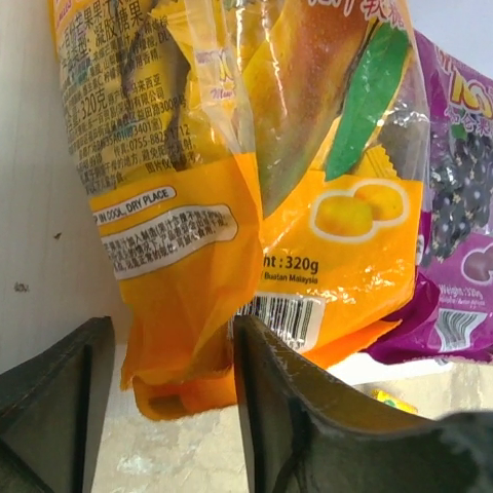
Q: To crop this photo so the purple pouch is cut out but the packet near (153, 92) stays in, which side should be trimmed: right or left?
Options: right | left
A: right
Q: After a top-bottom mirror of this image, would the purple pouch sit in the right or left half?
Options: left | right
A: right
Q: If a sensor reports each object's distance from the lens in meters, which reading would be lower, the purple pouch or the packet near (153, 92)?
Options: the packet | the purple pouch
A: the packet
